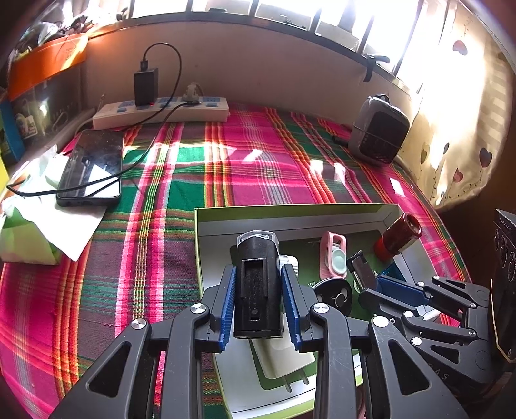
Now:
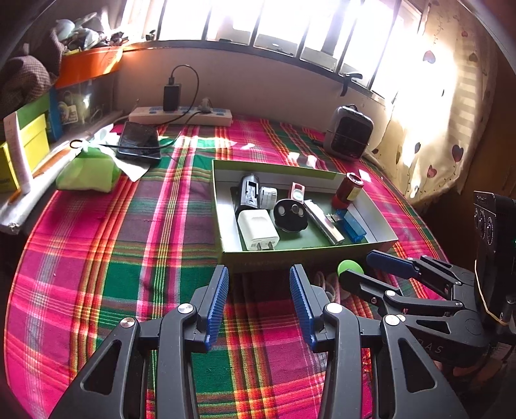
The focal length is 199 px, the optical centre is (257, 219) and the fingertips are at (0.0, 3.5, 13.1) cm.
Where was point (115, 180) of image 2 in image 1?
[57, 250]
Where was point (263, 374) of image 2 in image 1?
out of view
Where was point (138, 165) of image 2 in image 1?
[89, 213]
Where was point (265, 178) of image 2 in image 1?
[284, 226]
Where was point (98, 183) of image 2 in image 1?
[38, 257]
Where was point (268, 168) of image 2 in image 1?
[288, 210]
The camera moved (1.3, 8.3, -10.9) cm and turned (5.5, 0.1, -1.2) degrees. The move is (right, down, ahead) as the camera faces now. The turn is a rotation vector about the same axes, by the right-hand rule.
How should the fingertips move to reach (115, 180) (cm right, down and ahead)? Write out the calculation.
In image 1: (57, 250)
Lens distortion: too large to triangulate
Depth by eye ≈ 21.3 cm
Right of the camera ≈ -18.9 cm
Down from the camera ≈ -5.1 cm
Offset = (right, down, depth) − fingertips = (-18.9, -5.1, 21.3) − (0.0, 3.5, 13.1) = (-18.9, -8.6, 8.2) cm
Between the fingers? no
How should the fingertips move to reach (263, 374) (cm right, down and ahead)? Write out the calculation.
In image 1: out of view, so can't triangulate
Depth by eye ≈ 12.2 cm
Right of the camera ≈ 0.5 cm
Down from the camera ≈ 12.3 cm
Offset = (right, down, depth) − fingertips = (0.5, 12.3, 12.2) − (0.0, 3.5, 13.1) = (0.5, 8.8, -0.9) cm
Between the fingers? no
